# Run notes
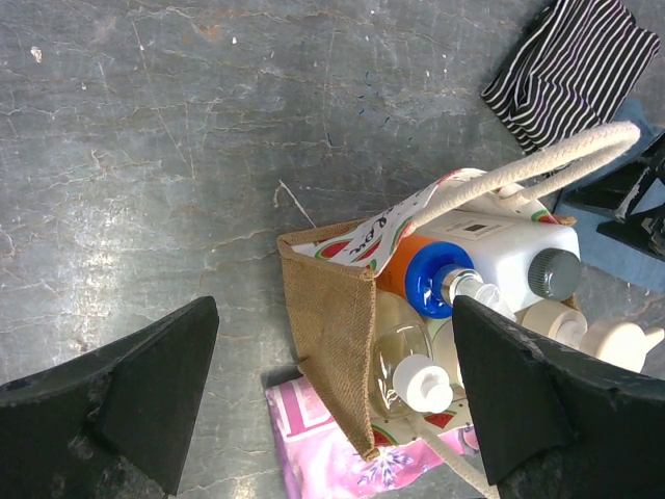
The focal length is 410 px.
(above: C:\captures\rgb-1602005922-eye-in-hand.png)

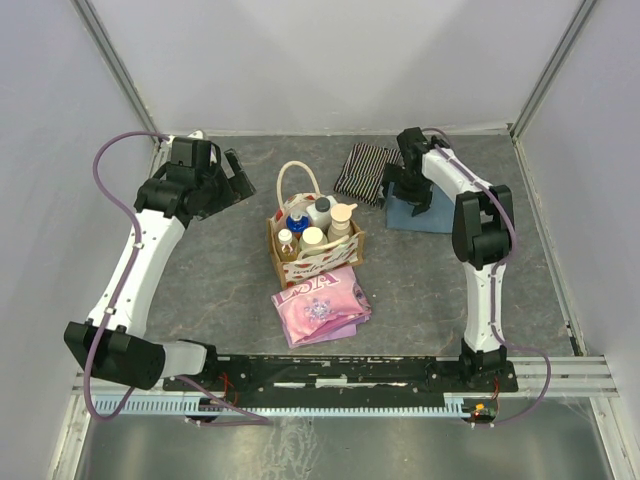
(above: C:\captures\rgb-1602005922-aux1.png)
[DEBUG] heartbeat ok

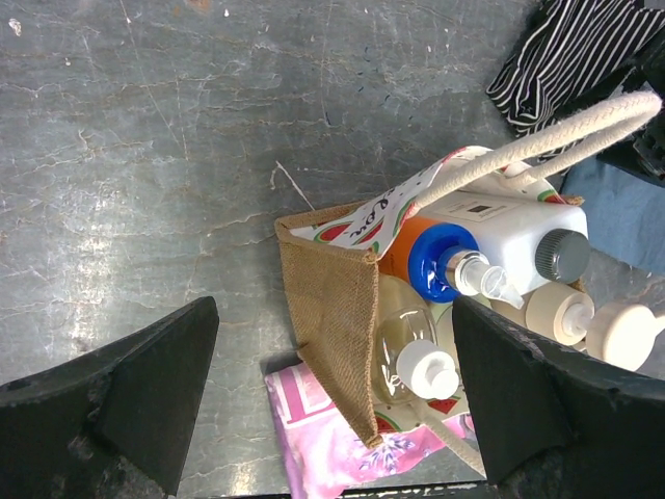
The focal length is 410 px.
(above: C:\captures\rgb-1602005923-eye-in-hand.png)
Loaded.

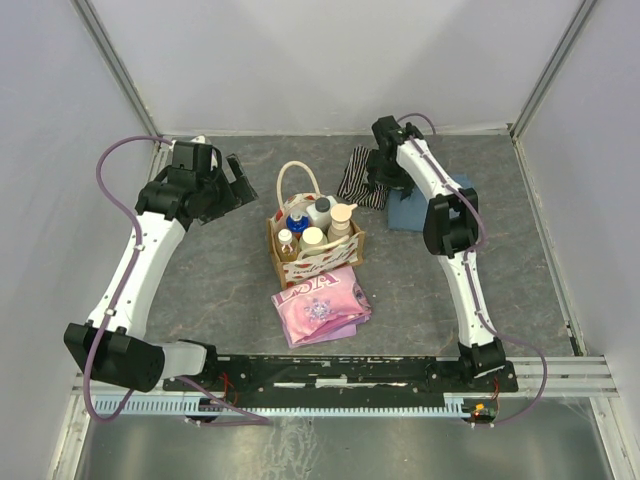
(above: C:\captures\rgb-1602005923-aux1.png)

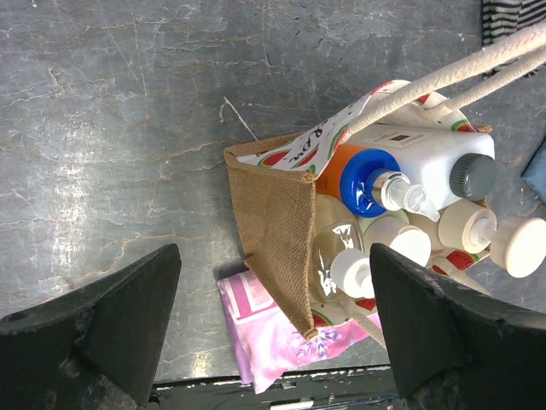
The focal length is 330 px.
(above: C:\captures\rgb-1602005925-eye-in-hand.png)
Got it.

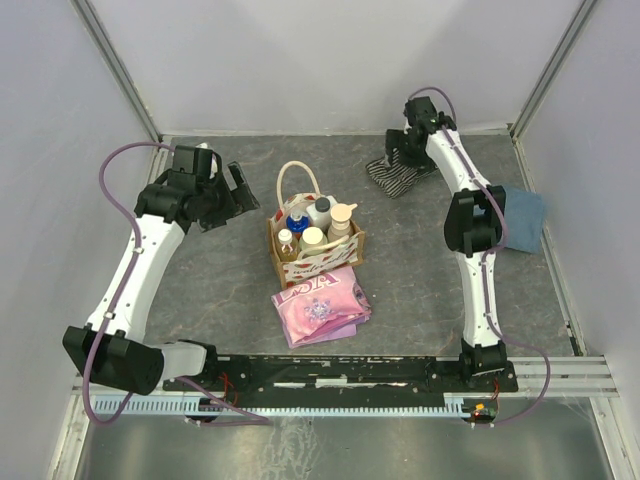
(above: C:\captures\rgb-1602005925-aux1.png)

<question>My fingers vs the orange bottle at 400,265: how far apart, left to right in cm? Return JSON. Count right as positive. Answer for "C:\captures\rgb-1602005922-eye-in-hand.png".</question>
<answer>{"right_cm": 4.7}</answer>
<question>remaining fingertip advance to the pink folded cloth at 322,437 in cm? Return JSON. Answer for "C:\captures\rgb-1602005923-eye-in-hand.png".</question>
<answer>{"result_cm": 2.3}</answer>
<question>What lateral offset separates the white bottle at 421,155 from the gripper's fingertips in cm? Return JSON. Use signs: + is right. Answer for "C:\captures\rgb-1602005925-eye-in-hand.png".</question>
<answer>{"right_cm": 11.6}</answer>
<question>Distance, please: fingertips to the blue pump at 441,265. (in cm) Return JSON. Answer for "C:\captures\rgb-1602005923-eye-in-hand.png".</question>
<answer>{"result_cm": 13.3}</answer>
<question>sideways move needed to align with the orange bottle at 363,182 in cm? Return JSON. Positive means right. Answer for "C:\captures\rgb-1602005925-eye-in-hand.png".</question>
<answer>{"right_cm": 6.8}</answer>
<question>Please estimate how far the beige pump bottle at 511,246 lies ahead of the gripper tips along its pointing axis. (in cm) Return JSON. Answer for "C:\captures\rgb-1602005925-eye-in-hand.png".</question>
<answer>{"result_cm": 4.8}</answer>
